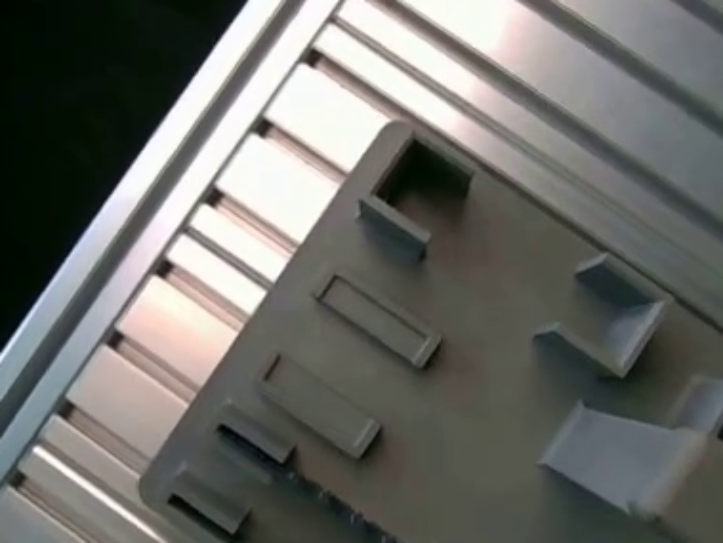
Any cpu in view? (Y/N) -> N
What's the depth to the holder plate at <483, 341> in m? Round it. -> about 0.34 meters
